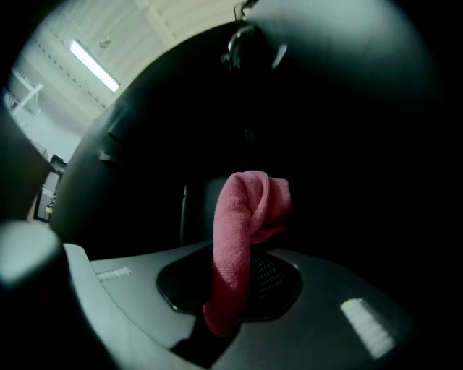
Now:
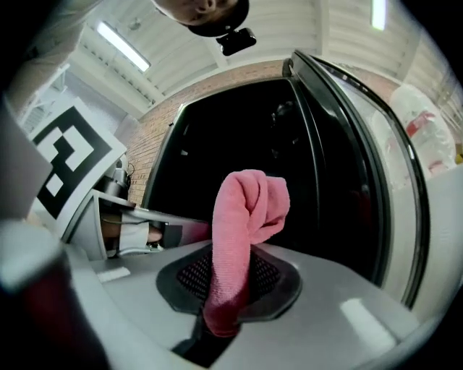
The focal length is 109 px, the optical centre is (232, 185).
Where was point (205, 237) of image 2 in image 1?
moved
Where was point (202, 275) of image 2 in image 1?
on the gripper
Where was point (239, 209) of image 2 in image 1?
moved
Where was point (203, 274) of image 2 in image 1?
on the gripper
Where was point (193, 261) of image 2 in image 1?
on the gripper
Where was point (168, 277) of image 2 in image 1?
on the gripper
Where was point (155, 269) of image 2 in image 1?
on the gripper
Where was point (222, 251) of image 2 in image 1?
on the gripper
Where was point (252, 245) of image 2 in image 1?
on the gripper
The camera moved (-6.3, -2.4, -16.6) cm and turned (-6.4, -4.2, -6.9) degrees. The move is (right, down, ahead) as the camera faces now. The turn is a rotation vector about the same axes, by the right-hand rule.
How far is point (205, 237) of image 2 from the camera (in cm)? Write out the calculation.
Same point in image 1: it moved, so can't triangulate
Depth by eye ≈ 13.0 cm
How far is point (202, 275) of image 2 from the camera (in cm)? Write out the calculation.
Same point in image 1: it moves with the camera, so can't triangulate
Depth by eye ≈ 7.1 cm
